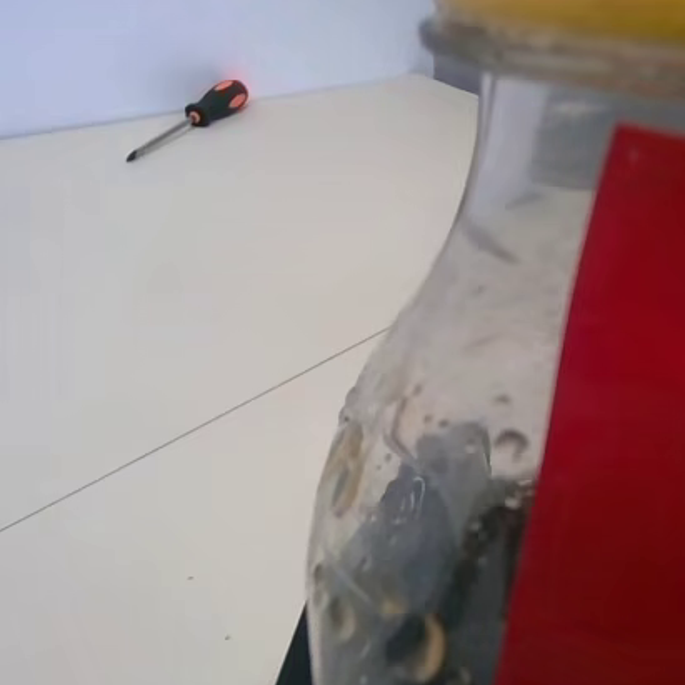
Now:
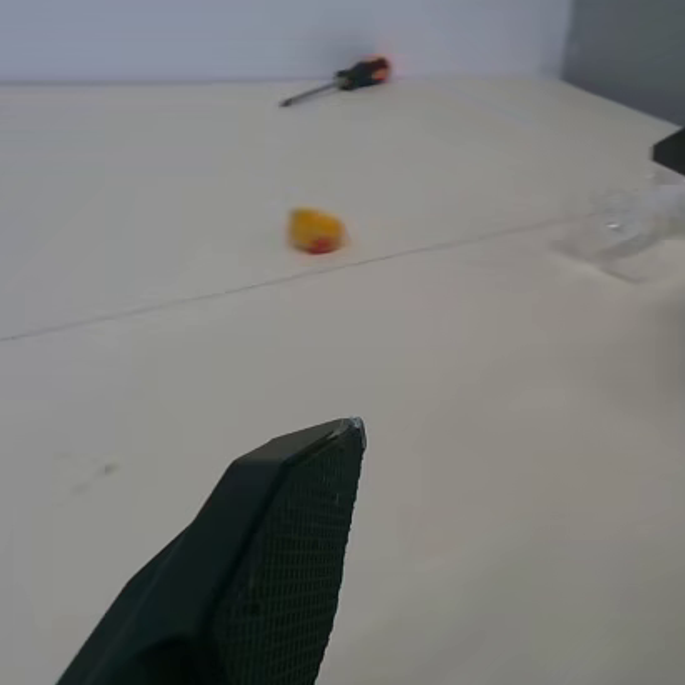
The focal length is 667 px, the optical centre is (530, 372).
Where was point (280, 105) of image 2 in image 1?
[129, 160]
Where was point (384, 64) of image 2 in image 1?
[239, 89]
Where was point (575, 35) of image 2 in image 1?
[437, 26]
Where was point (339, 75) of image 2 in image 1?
[188, 111]
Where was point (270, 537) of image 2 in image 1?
on the gripper
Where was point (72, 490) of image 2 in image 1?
out of view
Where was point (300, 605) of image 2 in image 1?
on the gripper
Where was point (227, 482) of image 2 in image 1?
on the gripper
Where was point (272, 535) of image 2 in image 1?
on the gripper
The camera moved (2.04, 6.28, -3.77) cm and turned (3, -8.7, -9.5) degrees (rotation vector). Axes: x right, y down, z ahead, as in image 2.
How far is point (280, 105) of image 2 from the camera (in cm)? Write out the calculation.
Match in image 1: (129, 160)
Lens distortion: small
With the camera's turn undone = (129, 160) rotated by (-3, 8.7, 9.5) degrees = (294, 161)
Disparity in y = 161 - 105 = 56 px
Pixels from centre = 161 - 372 = -211 px
Depth = (focal length * move down - pixels from centre * move ahead) / disparity = (667 * 6.28 - (-211) * (-3.77)) / 56 = (4188.76 - 795.47) / 56 = 3393.29 / 56 = 60.6 cm
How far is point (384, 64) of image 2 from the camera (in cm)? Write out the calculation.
Match in image 1: (239, 89)
Lens distortion: small
With the camera's turn undone = (239, 89) rotated by (-3, 8.7, 9.5) degrees = (401, 108)
Disparity in y = 108 - 64 = 44 px
Pixels from centre = 108 - 372 = -264 px
Depth = (focal length * move down - pixels from centre * move ahead) / disparity = (667 * 6.28 - (-264) * (-3.77)) / 44 = (4188.76 - 995.28) / 44 = 3193.48 / 44 = 72.6 cm
